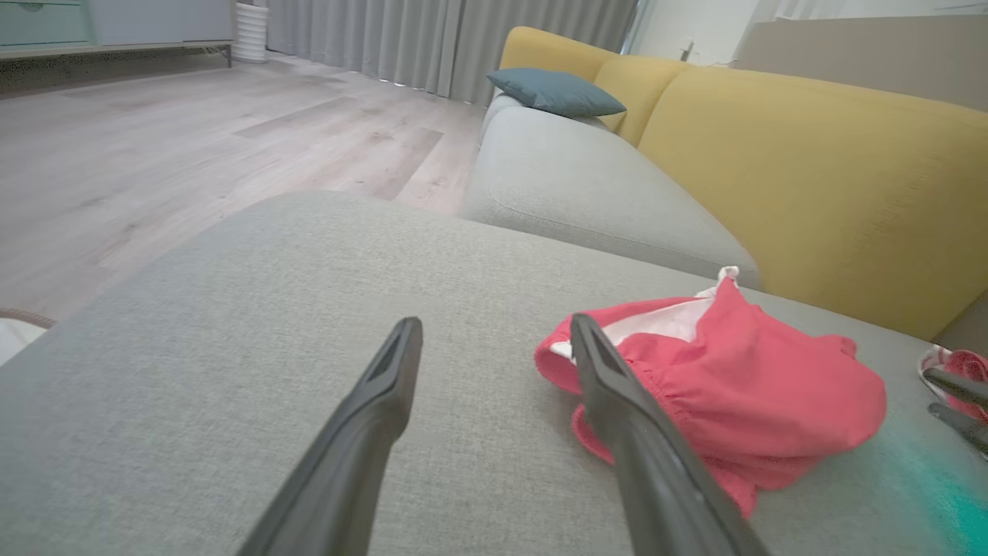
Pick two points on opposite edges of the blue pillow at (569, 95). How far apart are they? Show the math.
True size ≈ 64.6 cm
Edges: (490, 74), (625, 110)
Apparent size = √((625 - 490)² + (110 - 74)²) = 140 px
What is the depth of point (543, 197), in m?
0.664
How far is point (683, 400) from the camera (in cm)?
17.8
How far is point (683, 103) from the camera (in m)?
1.252
